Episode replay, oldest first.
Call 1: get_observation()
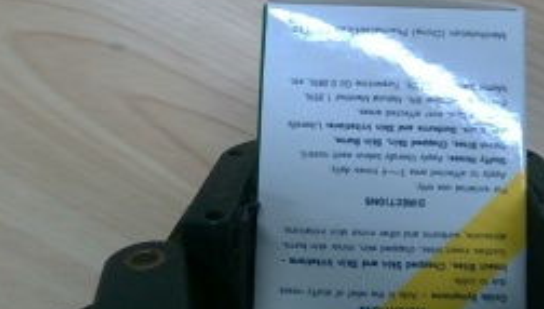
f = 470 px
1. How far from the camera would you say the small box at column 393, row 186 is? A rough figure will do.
About 7 cm
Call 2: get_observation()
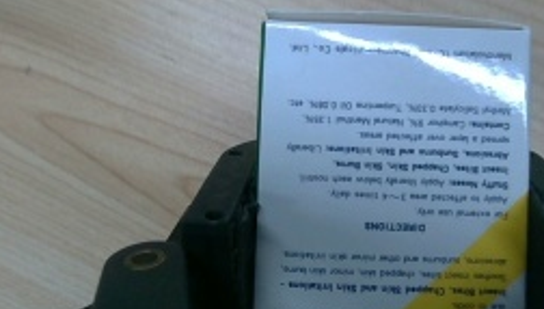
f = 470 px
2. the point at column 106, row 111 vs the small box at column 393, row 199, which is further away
The point at column 106, row 111
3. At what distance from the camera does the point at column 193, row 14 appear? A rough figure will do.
About 16 cm
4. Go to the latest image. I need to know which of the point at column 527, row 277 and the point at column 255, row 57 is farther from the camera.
The point at column 255, row 57
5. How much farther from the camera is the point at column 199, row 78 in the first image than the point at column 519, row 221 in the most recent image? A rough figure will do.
6 cm
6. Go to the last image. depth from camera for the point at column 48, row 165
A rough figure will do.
About 16 cm
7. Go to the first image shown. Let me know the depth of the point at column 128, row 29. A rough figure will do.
About 14 cm
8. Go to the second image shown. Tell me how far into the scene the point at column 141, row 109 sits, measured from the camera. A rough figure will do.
About 16 cm
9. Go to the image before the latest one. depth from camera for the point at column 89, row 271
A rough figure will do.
About 14 cm
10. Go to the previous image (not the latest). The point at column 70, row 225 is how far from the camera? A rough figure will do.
About 14 cm
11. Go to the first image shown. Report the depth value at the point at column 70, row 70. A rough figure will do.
About 14 cm
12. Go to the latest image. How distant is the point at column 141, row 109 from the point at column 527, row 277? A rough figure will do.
About 12 cm
